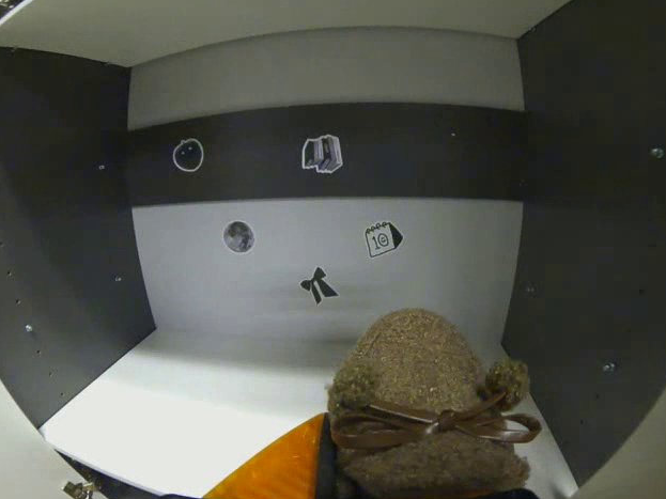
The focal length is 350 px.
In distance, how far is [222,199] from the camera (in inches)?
15.28

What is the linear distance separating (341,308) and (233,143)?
0.850 feet

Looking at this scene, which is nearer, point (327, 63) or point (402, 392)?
point (402, 392)

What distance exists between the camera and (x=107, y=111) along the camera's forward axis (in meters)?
0.329

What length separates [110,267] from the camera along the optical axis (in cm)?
36.4

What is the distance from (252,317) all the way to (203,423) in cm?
18.5

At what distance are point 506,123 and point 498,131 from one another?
0.016m

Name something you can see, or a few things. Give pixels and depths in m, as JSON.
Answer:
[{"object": "white shelf", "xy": [180, 405], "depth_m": 0.290}, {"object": "fuzzy brown shoe", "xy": [420, 405], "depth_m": 0.107}]

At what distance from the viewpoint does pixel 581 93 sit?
0.641 ft

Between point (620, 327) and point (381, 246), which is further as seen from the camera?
point (381, 246)

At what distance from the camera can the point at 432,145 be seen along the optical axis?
0.346m

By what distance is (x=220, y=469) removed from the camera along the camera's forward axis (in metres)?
0.209

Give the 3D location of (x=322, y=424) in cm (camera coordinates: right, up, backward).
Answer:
(-0.5, -8.0, -12.1)

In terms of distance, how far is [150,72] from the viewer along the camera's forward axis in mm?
352

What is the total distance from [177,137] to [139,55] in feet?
0.507

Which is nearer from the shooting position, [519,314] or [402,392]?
[402,392]

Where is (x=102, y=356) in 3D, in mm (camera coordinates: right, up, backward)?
(-287, -144, -328)

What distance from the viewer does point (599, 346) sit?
0.616ft
